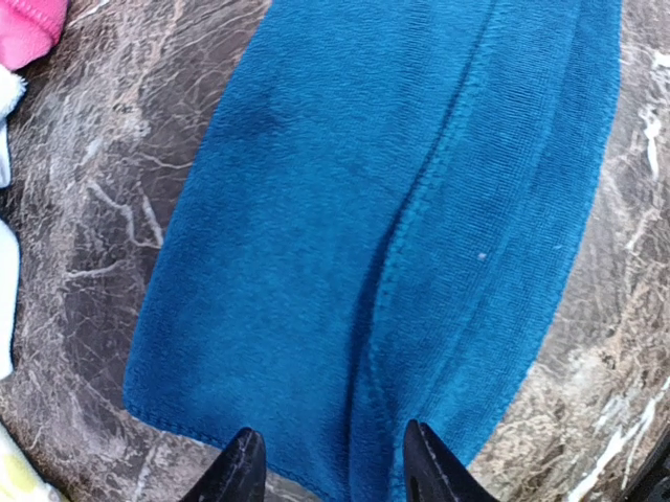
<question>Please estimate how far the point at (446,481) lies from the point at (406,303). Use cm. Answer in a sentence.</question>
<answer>They're about 6.0 cm apart.</answer>
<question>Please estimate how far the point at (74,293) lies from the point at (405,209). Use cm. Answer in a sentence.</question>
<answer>They're about 14.4 cm apart.</answer>
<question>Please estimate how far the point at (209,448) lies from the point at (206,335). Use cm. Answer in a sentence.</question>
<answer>They're about 5.2 cm apart.</answer>
